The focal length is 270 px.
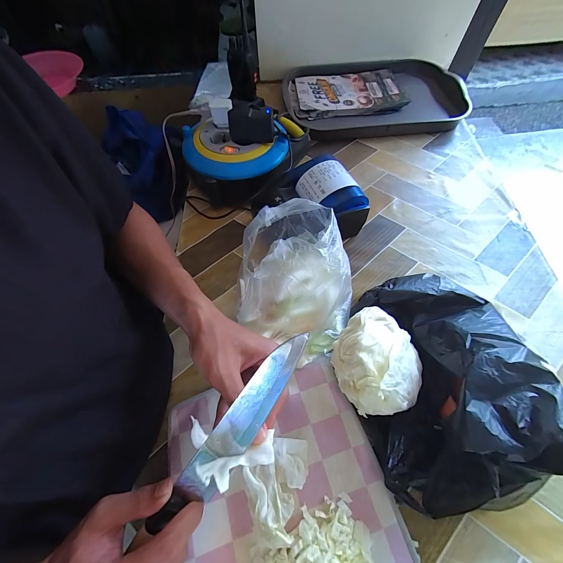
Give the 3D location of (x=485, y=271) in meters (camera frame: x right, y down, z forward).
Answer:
(0.323, -0.015, 0.424)

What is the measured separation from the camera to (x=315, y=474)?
283mm

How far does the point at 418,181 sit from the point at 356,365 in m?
0.423

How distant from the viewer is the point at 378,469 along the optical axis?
0.947 feet

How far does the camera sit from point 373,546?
25.6cm

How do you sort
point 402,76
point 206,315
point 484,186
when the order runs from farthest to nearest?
point 402,76, point 484,186, point 206,315

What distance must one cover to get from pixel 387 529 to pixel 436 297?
255mm

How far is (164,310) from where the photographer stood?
300 mm

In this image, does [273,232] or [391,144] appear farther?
[391,144]

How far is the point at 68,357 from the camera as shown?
0.187 metres

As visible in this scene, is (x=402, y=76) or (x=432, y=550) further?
(x=402, y=76)

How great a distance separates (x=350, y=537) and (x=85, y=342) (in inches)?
11.68

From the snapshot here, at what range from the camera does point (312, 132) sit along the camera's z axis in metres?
0.543

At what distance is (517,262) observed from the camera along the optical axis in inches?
16.99

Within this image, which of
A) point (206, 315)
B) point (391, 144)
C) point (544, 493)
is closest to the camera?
point (206, 315)

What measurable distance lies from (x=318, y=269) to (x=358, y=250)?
0.611 feet

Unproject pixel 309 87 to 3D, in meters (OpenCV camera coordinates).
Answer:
(0.066, -0.464, 0.638)

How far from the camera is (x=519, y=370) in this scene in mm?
248

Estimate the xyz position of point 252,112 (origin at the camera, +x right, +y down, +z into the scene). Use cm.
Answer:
(-4.4, -26.1, 41.2)

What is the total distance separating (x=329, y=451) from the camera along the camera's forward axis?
0.963 ft

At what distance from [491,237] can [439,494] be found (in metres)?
0.403

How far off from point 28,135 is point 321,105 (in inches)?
23.52

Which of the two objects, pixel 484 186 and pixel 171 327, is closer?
pixel 171 327
